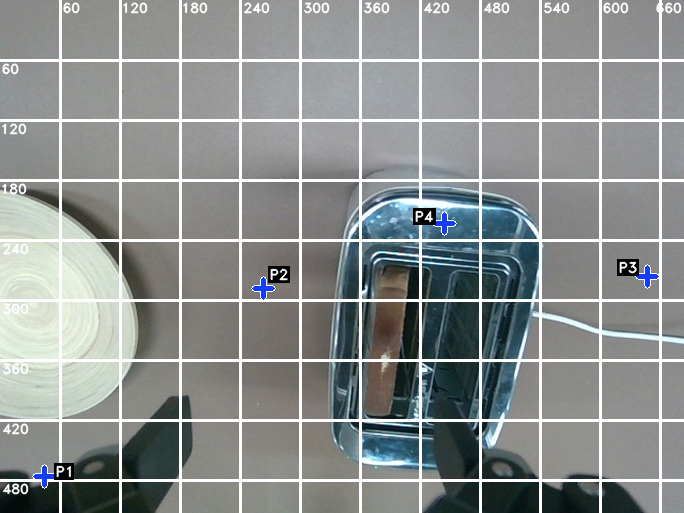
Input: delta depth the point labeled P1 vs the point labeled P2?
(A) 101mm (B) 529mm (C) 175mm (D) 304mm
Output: A
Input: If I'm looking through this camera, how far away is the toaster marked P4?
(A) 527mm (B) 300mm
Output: B
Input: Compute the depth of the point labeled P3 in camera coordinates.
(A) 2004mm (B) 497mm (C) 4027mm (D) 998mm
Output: B
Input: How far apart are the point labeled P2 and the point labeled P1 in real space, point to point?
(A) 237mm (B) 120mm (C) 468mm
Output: C
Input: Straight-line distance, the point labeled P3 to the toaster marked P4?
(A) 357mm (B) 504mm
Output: A
